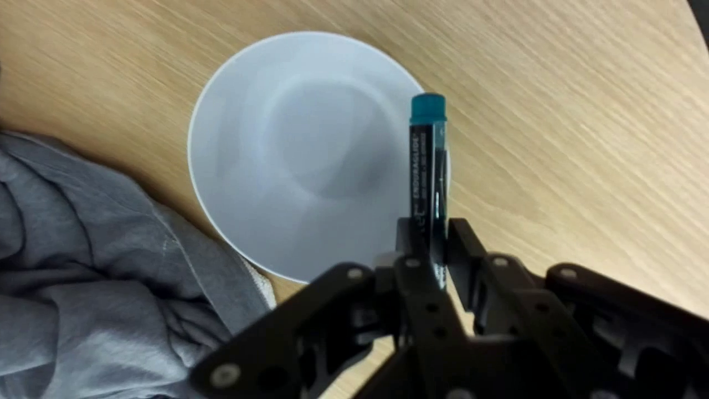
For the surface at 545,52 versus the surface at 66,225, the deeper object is the surface at 66,225.
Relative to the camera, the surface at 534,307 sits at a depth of 9.8 cm.
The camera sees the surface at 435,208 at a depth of 16.3 cm.
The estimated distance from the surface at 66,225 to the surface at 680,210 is 50.7 cm.
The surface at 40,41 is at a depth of 30.7 cm.
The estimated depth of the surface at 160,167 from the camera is 34.3 cm.
